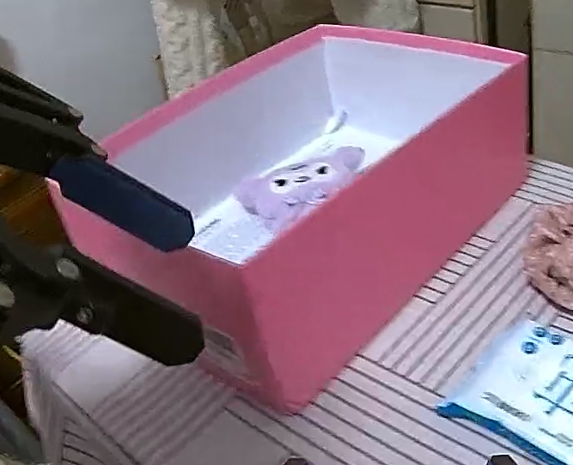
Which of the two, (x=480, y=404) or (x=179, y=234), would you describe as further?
(x=480, y=404)

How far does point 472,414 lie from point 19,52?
4.936 ft

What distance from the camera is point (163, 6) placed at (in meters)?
1.088

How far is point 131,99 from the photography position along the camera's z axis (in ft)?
5.712

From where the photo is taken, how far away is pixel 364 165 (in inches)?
21.75

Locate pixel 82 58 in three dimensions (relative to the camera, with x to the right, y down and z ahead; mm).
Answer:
(-547, -467, 1598)

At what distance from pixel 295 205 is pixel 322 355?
0.464 ft

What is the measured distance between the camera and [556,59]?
1.108 metres

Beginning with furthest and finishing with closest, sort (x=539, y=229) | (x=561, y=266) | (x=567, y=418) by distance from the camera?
(x=539, y=229), (x=561, y=266), (x=567, y=418)

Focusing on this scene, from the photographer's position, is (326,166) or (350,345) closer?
(350,345)

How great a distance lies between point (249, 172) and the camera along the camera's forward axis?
0.559 meters

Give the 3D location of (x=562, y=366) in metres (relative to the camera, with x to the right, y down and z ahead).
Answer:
(0.144, 0.069, 0.308)

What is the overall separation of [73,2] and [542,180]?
55.23 inches

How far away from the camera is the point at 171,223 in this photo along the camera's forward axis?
23.6 centimetres

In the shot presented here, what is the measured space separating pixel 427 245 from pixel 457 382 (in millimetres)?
97

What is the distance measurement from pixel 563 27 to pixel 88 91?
117.7 cm

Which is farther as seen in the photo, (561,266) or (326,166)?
(326,166)

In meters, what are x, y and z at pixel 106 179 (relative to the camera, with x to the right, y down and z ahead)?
(-0.065, -0.020, 0.224)

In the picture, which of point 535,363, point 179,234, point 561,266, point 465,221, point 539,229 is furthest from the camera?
point 465,221

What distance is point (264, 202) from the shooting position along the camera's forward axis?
1.579ft

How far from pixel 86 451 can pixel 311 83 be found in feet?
1.207

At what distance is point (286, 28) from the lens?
161.5cm

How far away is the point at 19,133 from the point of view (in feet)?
0.687
